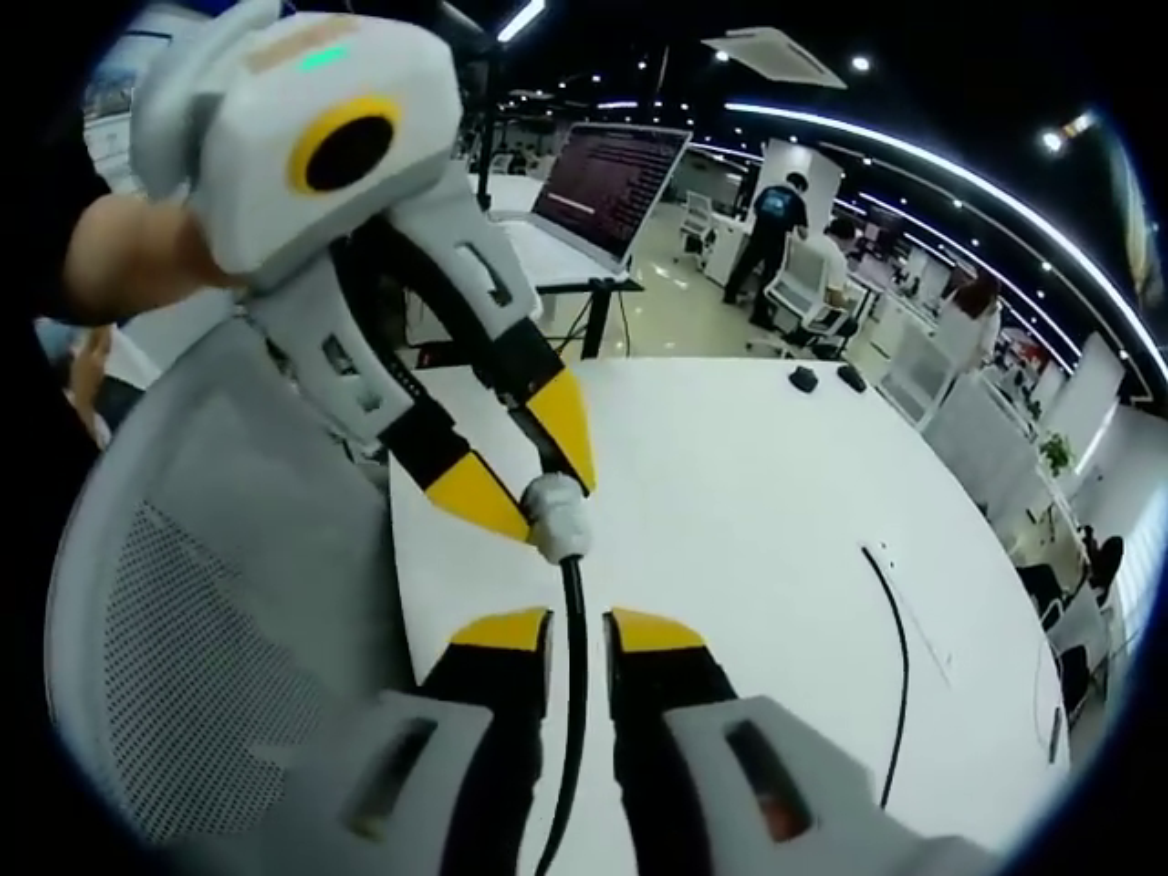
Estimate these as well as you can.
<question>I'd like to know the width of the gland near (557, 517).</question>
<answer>around 2.0 centimetres</answer>
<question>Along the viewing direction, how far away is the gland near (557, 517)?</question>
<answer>around 12.4 centimetres</answer>
